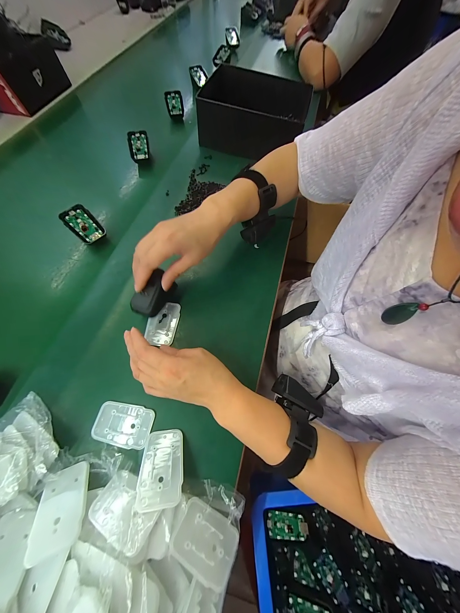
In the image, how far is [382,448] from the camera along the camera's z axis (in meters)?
0.204

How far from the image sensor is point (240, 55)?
0.672 meters

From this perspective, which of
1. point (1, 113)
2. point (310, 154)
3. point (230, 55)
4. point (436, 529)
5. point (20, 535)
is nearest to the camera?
point (436, 529)

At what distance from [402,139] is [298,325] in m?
0.249

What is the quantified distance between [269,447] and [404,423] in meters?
0.138

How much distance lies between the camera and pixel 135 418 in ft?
0.815

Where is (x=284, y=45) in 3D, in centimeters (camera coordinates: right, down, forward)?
(18.6, -88.8, 66.4)

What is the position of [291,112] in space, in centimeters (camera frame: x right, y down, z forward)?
(15.4, -48.8, 49.1)

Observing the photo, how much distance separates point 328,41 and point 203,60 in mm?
582

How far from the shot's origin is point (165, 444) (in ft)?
0.765

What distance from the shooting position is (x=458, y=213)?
0.254 ft

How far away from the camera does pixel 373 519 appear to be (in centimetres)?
19.3

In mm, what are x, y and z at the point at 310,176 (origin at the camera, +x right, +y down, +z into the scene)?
(119, -192, 289)

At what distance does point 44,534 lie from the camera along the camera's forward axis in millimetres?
178

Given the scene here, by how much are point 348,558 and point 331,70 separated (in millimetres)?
1094

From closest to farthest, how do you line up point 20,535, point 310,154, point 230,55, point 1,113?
point 20,535 → point 310,154 → point 1,113 → point 230,55

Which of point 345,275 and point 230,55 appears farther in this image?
point 230,55

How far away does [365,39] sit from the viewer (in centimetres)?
52.0

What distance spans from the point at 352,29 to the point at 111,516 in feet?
3.469

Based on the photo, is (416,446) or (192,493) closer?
(416,446)

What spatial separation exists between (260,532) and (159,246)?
442 millimetres

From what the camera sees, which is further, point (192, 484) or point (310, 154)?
point (310, 154)

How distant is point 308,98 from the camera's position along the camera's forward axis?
0.462 metres
